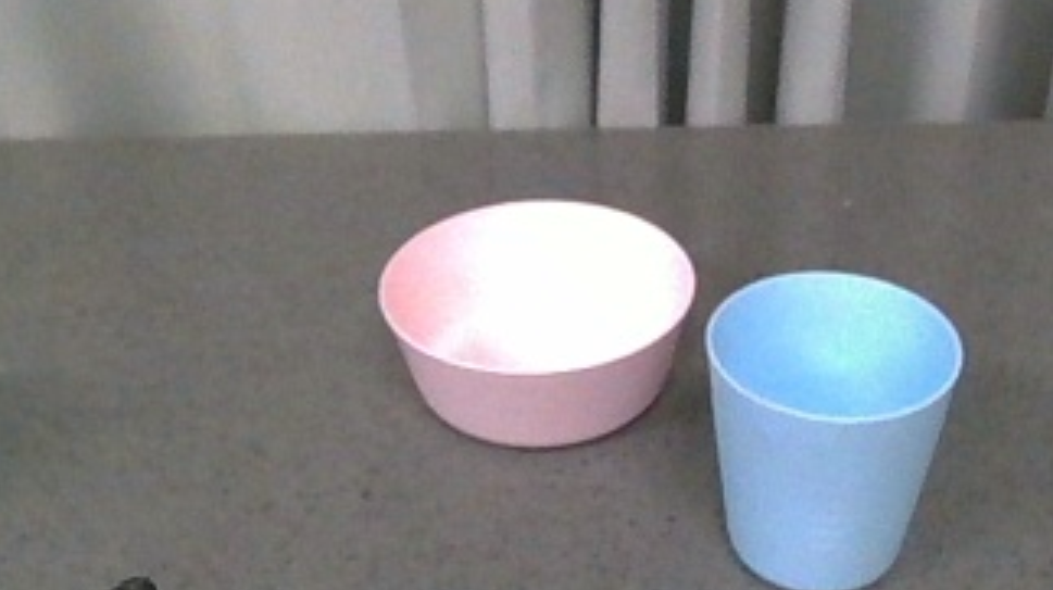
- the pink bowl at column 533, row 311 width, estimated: 11.2 cm.
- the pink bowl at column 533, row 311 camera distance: 55.4 cm.
